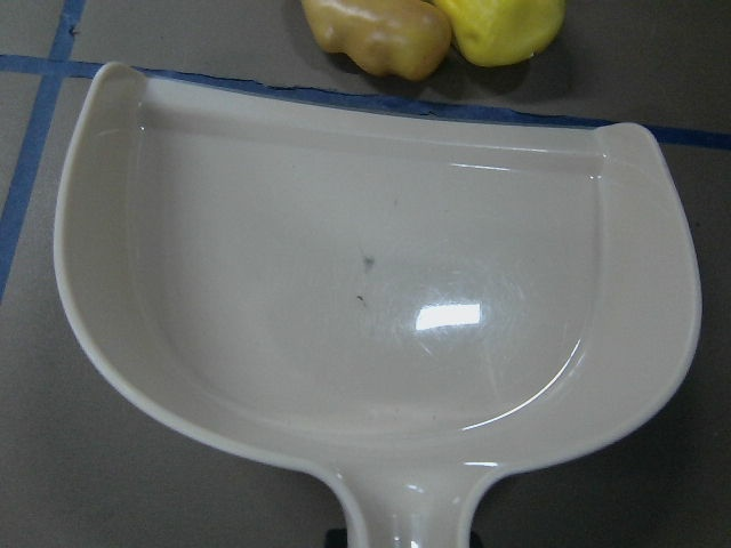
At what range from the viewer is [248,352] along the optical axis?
0.216 metres

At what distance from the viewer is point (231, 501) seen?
0.682 ft

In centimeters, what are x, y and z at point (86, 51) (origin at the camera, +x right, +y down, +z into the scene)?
(-13.8, -11.1, 26.2)

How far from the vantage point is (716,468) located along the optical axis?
228 millimetres

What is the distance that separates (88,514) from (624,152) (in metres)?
0.273

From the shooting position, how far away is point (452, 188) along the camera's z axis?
0.801 ft

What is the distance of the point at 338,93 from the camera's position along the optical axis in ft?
0.880

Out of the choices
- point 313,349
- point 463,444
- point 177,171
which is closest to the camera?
point 463,444

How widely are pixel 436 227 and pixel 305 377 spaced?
87mm

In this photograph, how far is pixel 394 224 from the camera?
23.7 centimetres

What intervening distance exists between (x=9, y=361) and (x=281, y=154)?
5.61 inches

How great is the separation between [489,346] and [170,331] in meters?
0.131

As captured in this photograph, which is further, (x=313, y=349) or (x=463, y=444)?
(x=313, y=349)

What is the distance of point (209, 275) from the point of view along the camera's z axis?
0.224 meters

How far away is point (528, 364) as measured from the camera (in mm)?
222

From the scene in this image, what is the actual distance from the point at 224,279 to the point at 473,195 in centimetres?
11.7

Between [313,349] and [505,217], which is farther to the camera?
[505,217]

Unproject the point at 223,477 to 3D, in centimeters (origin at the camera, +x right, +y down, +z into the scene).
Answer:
(-5.6, 7.9, 21.0)

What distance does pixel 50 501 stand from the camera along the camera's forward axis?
0.202 metres

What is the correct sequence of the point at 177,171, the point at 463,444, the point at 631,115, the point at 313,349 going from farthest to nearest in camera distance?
the point at 631,115 → the point at 177,171 → the point at 313,349 → the point at 463,444

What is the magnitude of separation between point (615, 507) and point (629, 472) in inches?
0.64

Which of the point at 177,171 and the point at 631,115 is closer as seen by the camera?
the point at 177,171

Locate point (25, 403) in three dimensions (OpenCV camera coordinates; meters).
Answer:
(-0.136, 0.051, 0.211)
